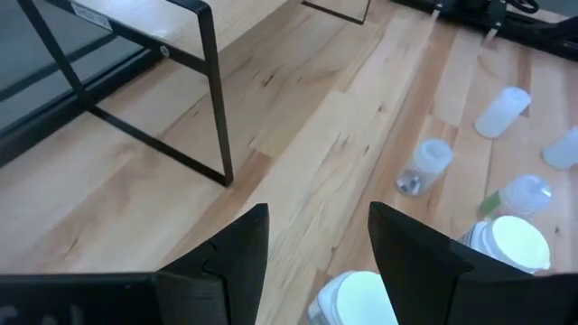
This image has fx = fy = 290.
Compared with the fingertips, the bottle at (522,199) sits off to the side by 8 inches to the right.
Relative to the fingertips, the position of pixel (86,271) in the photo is lower.
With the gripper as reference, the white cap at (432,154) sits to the right.
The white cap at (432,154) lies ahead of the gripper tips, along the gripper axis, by 7 inches.
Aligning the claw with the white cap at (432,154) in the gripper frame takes 5 inches to the right and 1 inch down.
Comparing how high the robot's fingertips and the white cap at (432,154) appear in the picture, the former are lower.
